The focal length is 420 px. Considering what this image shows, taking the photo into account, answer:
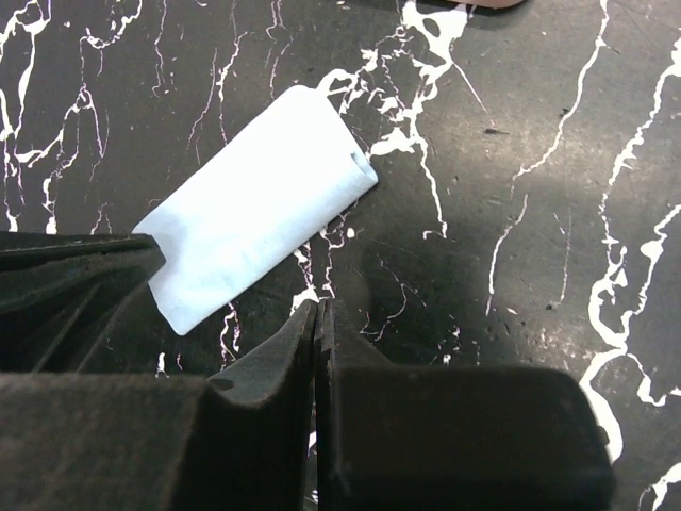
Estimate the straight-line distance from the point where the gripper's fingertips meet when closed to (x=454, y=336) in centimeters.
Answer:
7.4

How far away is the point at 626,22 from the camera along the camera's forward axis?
155 mm

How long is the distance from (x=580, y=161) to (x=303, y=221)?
0.12 m

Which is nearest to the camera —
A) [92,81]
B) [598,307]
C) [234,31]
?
[598,307]

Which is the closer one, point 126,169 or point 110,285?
point 110,285

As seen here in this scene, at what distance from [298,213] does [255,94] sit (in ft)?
0.20

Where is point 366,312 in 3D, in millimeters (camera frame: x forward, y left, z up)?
(200, -12, -25)

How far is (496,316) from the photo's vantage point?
183 mm

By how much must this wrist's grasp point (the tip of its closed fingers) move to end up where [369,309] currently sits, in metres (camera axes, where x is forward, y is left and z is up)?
(0.050, -0.022, -0.007)

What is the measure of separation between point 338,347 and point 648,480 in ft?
0.55

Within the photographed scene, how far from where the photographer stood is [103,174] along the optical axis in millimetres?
237

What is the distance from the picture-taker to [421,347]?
194mm

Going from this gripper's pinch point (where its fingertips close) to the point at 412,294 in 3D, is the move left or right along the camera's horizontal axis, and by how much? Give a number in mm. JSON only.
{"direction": "right", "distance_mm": 41}

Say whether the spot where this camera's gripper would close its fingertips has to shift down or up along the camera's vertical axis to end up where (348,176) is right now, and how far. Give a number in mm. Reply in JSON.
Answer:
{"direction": "up", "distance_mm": 55}

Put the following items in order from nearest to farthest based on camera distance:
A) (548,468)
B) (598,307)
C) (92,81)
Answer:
1. (548,468)
2. (598,307)
3. (92,81)

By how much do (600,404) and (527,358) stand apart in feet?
0.11

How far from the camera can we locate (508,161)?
173 millimetres

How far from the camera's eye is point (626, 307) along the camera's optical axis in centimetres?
16.7

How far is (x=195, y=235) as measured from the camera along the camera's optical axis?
0.729ft

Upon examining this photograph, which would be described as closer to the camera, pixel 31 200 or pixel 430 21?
pixel 430 21

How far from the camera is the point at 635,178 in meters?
0.16

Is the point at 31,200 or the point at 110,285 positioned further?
the point at 31,200

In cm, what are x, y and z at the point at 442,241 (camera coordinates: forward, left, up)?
(18.6, -4.5, 0.8)

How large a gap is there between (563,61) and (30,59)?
0.929 feet

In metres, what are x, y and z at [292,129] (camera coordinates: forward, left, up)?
(0.199, 0.023, 0.062)

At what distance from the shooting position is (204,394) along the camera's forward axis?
3.3 cm

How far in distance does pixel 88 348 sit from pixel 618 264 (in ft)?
0.74
